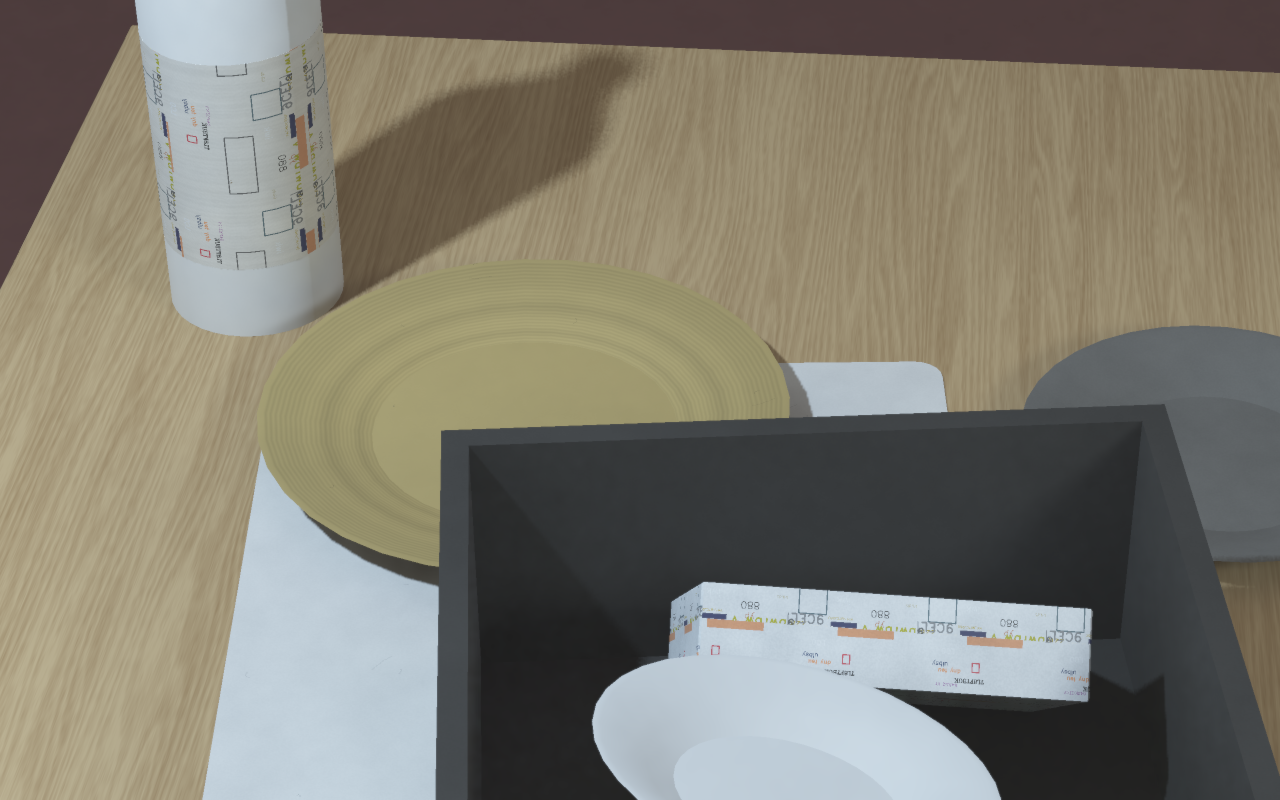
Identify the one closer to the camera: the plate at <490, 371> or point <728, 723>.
point <728, 723>

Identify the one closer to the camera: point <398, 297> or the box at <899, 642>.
the box at <899, 642>

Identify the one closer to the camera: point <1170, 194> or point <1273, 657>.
point <1273, 657>

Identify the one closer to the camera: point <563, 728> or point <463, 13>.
point <563, 728>

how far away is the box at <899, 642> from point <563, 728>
0.17 metres

